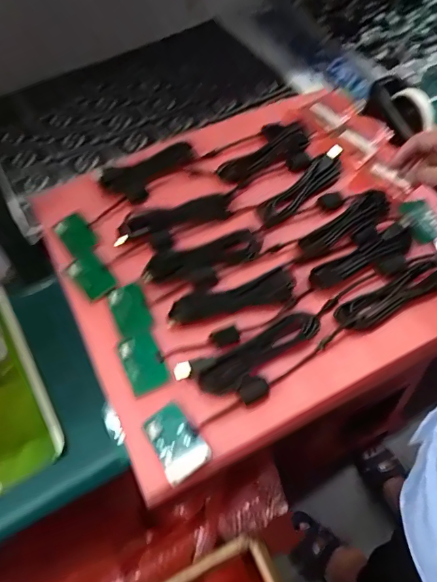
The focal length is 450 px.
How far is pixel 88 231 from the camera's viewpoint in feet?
1.90

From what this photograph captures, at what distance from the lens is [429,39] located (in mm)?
874

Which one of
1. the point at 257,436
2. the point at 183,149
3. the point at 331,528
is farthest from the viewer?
the point at 331,528

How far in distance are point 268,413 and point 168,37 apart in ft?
2.99

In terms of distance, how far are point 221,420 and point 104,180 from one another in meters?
0.35

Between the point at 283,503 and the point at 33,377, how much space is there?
1.615 feet

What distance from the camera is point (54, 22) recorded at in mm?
638

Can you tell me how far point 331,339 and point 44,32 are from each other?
614 mm

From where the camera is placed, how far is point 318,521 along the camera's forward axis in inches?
44.02

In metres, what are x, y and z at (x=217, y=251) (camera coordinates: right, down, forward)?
(-0.001, -0.049, 0.555)

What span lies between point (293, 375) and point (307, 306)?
0.280ft

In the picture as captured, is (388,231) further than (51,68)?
No

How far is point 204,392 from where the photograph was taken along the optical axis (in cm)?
46.4

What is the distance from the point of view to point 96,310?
533mm

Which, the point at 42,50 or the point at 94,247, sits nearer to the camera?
the point at 94,247

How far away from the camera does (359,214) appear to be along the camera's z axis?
1.864 feet

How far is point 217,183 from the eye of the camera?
619 millimetres

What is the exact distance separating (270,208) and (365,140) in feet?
0.62

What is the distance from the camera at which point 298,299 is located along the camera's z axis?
0.52m

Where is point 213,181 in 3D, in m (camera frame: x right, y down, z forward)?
(-0.007, -0.152, 0.623)

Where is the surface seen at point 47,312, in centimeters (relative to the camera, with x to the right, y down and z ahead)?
(-24.7, 3.2, 64.9)

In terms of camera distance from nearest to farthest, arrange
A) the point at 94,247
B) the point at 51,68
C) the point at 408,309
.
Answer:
the point at 408,309 < the point at 94,247 < the point at 51,68

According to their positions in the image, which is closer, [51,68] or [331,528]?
[51,68]
